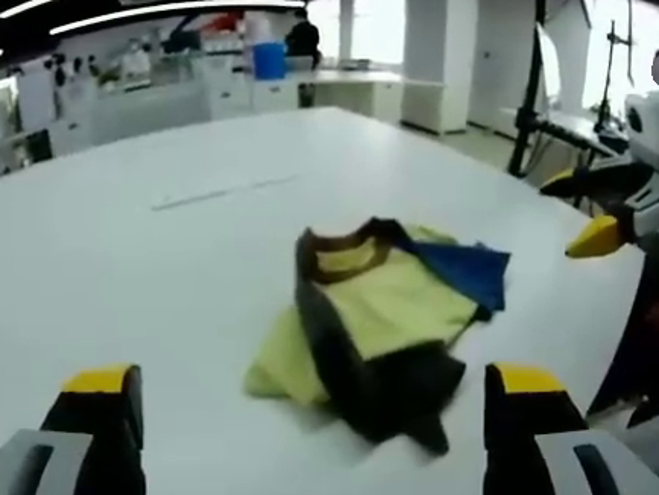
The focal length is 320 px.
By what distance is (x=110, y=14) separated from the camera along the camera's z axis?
11.843ft

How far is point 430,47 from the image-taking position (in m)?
3.53

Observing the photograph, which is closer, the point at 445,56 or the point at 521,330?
the point at 521,330

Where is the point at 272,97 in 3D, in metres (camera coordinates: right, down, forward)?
(-0.439, -1.178, 2.324)

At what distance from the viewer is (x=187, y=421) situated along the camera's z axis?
20.1 centimetres

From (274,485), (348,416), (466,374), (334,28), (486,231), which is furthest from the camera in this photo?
(334,28)

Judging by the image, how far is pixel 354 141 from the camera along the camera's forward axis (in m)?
0.81

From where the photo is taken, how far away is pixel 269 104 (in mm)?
2334

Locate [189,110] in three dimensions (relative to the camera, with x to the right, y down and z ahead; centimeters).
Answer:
(-49.3, -48.4, 98.9)

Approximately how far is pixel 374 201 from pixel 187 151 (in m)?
0.51

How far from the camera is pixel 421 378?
0.23 m

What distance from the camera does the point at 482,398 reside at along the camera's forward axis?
22.6 cm

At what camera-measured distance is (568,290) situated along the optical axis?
33.5 centimetres

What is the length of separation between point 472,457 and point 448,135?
4.38 meters

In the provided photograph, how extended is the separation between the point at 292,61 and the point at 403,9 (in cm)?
248.2

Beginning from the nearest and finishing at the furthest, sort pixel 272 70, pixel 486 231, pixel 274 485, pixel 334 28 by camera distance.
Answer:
pixel 274 485 → pixel 486 231 → pixel 272 70 → pixel 334 28

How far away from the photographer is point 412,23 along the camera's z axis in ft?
11.79

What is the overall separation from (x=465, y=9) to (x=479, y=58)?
92.1cm

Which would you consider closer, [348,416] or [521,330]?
[348,416]

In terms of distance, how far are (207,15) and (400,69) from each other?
3.69 meters

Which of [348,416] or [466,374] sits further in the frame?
[466,374]

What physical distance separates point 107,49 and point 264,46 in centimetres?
419.6

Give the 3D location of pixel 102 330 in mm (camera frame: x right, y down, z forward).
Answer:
(-228, 87, 260)
